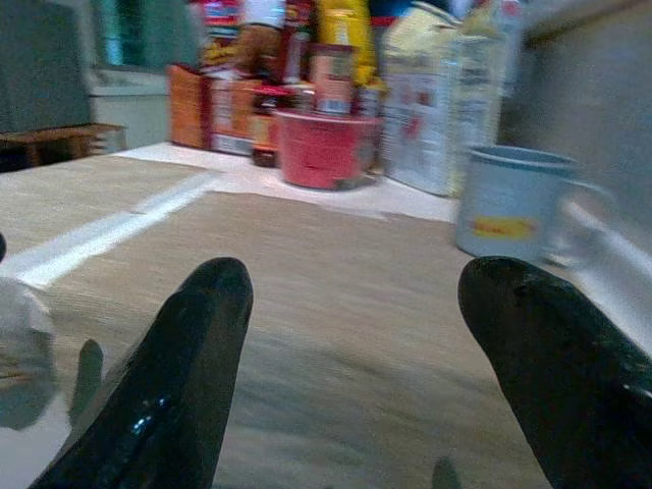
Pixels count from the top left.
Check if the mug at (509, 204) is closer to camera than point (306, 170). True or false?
true
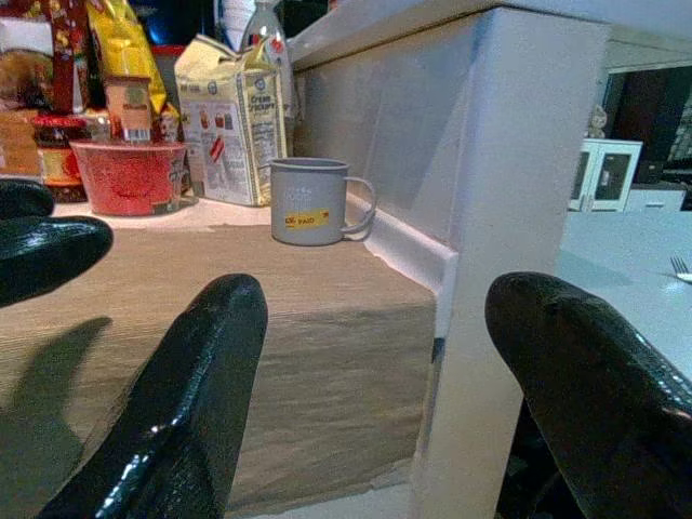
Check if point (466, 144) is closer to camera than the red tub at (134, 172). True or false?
true
